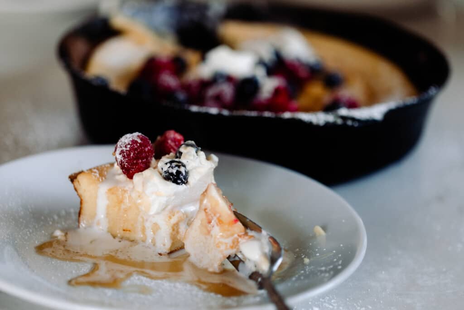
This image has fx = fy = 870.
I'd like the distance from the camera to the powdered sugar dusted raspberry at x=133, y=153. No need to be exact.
41 centimeters
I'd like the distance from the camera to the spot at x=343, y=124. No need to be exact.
48 centimeters
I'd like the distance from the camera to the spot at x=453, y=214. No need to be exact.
50 centimeters
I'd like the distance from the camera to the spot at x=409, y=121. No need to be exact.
52 centimeters
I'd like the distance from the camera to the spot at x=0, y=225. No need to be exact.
41 centimeters
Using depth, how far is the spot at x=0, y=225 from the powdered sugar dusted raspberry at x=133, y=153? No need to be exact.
7 centimeters
